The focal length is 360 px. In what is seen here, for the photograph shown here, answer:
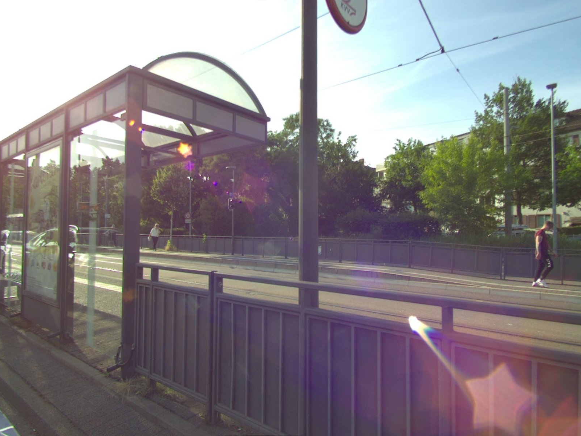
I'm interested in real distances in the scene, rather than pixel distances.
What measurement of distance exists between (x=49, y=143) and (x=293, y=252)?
1316 centimetres

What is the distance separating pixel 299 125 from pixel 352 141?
42421mm

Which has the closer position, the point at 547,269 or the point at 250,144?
the point at 250,144

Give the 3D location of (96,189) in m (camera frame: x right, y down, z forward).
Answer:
(-1.85, -0.26, 3.32)

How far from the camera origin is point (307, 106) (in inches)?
76.2

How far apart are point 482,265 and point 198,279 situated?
9108 mm

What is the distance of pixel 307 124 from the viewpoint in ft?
6.64

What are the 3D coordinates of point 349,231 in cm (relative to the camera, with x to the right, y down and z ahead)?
(442, 103, 2760)

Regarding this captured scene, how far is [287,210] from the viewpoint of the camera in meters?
33.9

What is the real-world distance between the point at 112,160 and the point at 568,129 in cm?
5067

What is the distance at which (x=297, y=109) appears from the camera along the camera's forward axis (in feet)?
6.40

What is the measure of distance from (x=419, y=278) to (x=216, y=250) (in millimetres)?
11997

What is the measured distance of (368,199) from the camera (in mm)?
31732

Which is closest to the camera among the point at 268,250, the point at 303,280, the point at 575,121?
the point at 303,280

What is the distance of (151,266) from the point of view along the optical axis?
15.6m

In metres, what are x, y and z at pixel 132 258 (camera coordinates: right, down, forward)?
(-8.88, 2.23, 19.75)

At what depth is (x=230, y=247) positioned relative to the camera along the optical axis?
62.7 ft

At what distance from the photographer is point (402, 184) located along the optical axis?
103 ft

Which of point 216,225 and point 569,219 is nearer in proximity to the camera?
point 216,225

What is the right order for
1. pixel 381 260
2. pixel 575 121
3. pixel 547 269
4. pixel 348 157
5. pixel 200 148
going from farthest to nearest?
1. pixel 575 121
2. pixel 348 157
3. pixel 381 260
4. pixel 547 269
5. pixel 200 148

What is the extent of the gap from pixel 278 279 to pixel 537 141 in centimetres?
3721

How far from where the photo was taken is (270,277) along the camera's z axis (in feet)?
40.3

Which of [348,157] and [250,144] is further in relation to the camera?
[348,157]
